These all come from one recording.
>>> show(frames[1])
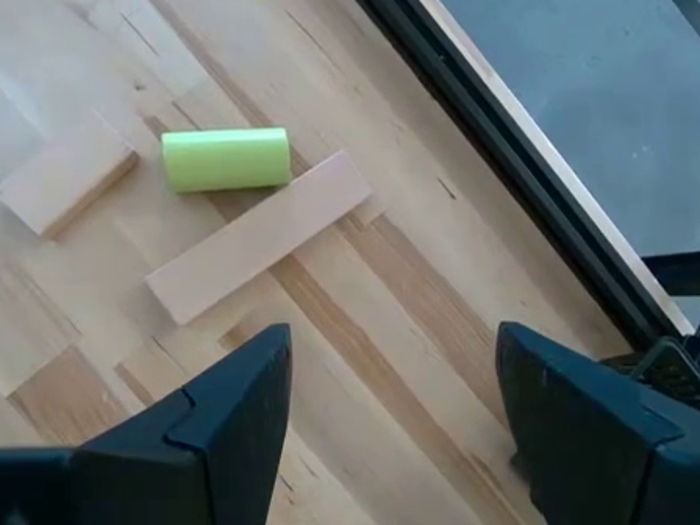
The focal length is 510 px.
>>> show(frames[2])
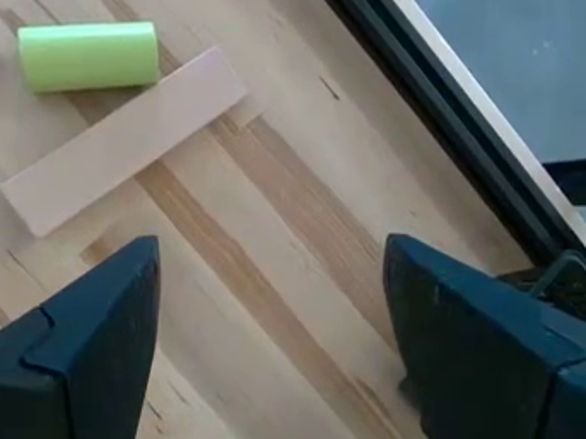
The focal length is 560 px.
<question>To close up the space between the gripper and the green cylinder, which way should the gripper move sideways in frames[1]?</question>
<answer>Left</answer>
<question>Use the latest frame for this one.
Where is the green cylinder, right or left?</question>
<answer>Left</answer>
